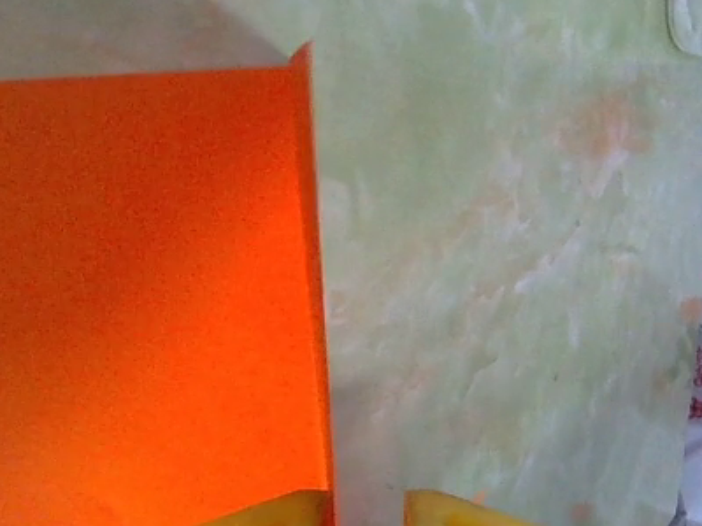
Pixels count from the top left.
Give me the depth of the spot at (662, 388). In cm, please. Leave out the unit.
51.0
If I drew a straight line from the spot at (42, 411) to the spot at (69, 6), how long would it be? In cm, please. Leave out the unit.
6.8
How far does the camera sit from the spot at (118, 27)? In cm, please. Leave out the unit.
12.1
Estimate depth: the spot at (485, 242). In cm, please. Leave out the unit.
24.4
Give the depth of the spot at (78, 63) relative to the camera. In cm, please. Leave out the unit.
11.6
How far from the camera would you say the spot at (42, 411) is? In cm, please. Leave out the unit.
11.7
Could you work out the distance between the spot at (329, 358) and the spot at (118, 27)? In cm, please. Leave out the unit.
9.6
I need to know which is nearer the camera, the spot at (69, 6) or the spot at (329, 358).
spot at (69, 6)
